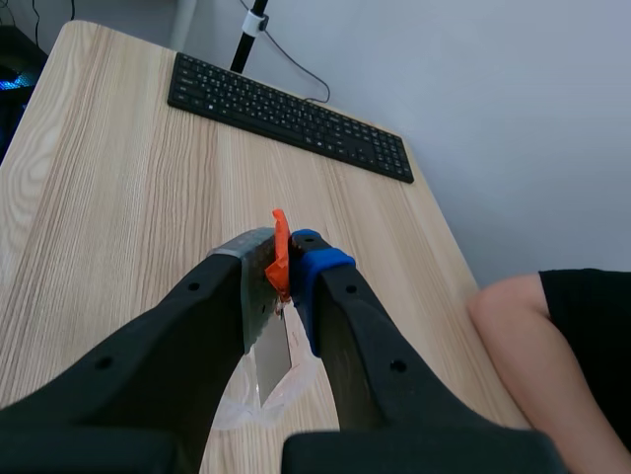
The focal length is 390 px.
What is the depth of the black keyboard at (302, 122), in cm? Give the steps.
Physical size ≈ 41.2 cm
Edges: (171, 78), (407, 157)
Size in pixels = √((407 - 171)² + (157 - 78)²) = 249 px
Depth = focal length · physical size / size in pixels = 390 · 41.2 / 249 = 64.5 cm
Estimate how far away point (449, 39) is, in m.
0.673
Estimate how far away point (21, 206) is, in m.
0.328
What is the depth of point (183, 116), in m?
0.506
